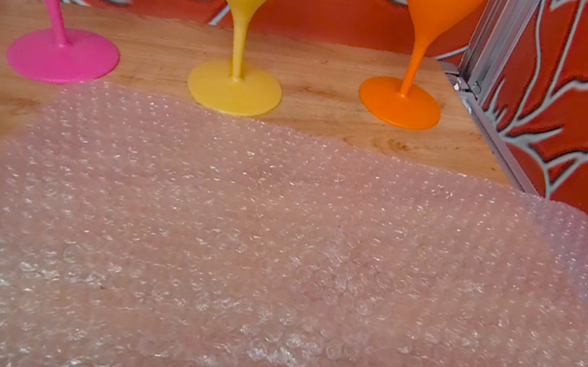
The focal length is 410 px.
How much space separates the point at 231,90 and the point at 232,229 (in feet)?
0.46

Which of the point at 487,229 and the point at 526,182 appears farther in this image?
the point at 526,182

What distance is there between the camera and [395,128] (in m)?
0.35

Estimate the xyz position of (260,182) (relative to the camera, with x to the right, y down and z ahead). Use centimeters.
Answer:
(-2.1, 0.1, 26.5)

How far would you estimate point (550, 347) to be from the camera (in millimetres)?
210

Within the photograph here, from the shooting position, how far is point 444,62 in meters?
0.50

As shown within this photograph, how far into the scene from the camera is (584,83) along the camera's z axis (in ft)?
1.19

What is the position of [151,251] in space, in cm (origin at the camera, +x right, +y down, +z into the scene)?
(-7.3, 3.4, 21.2)

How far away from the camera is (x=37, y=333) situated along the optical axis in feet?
0.56

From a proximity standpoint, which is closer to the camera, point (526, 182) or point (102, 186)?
point (102, 186)

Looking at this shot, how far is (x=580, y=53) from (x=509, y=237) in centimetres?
20.3

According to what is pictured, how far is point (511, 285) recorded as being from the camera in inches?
9.45

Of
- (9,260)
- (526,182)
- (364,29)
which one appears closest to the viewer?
(9,260)

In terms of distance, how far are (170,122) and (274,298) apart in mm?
147

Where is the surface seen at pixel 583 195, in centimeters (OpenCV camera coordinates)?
(25.1, 1.1, 34.7)

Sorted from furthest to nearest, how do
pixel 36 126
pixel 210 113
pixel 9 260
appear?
1. pixel 210 113
2. pixel 36 126
3. pixel 9 260

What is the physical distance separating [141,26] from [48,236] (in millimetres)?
236

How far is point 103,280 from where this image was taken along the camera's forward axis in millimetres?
196

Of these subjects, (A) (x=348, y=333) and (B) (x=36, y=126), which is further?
(B) (x=36, y=126)

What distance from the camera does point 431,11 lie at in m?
0.32

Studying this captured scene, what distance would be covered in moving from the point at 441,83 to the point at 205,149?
0.27m

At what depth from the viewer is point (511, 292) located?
0.773 feet

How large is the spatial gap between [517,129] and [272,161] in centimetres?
29.7
